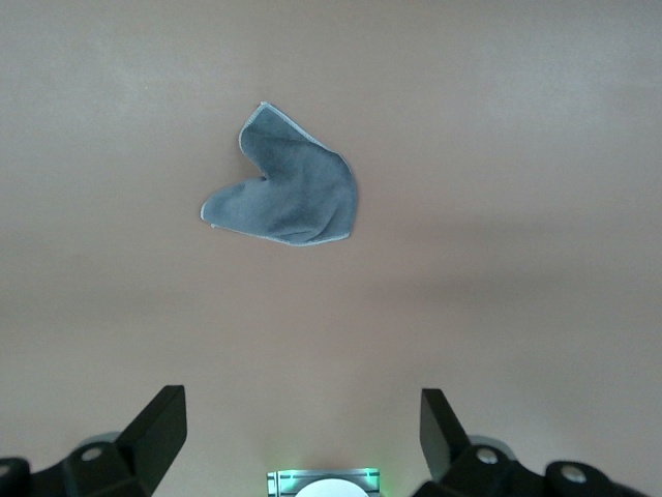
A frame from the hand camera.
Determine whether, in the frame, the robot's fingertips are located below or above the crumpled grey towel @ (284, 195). below
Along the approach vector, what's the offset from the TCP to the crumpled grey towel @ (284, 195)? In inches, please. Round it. 15
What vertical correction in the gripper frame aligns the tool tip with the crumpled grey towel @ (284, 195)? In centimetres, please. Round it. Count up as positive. 9
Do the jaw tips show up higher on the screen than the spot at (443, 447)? yes
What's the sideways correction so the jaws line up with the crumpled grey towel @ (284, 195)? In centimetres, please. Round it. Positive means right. -5
